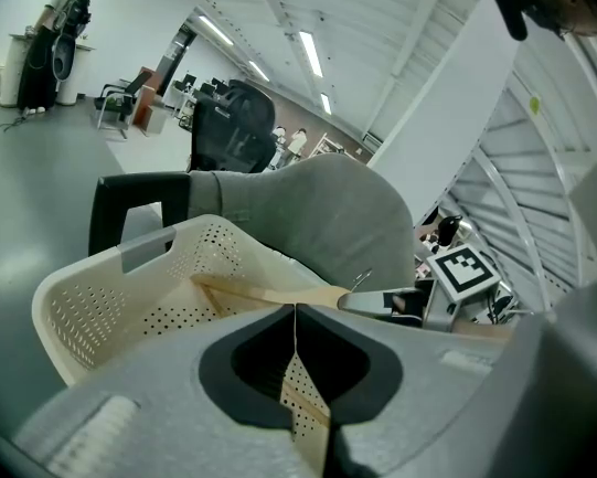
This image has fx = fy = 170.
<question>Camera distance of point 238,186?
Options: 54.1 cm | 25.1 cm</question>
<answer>25.1 cm</answer>
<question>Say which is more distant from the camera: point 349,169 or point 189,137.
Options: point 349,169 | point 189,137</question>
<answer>point 189,137</answer>
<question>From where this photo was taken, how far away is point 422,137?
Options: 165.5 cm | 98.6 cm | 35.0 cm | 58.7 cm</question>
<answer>35.0 cm</answer>
